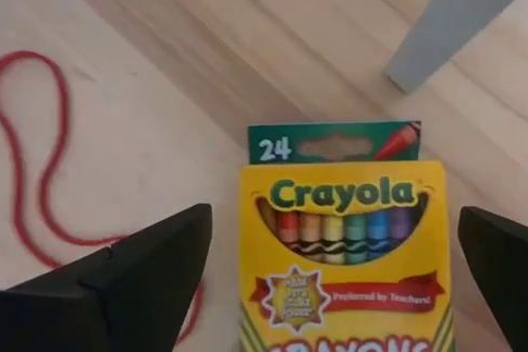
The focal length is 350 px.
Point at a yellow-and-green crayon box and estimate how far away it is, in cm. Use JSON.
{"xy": [346, 280], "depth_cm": 11.4}
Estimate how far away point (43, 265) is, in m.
0.141
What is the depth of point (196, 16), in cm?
15.1
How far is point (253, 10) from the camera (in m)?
0.152
